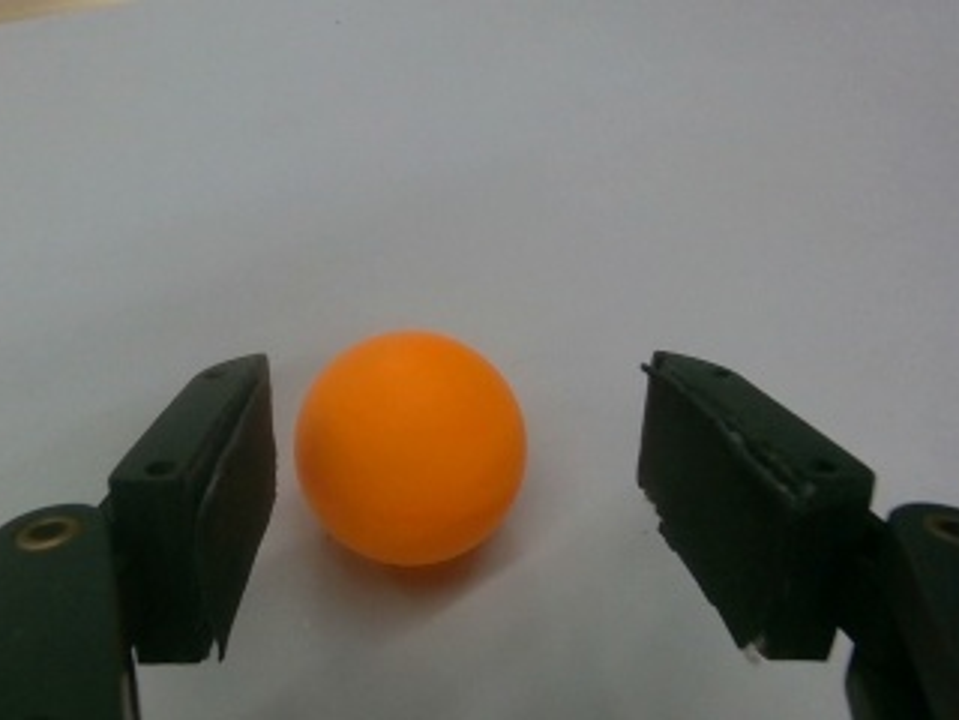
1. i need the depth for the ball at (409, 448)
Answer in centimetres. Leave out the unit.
9.9
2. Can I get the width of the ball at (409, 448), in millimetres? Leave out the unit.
38
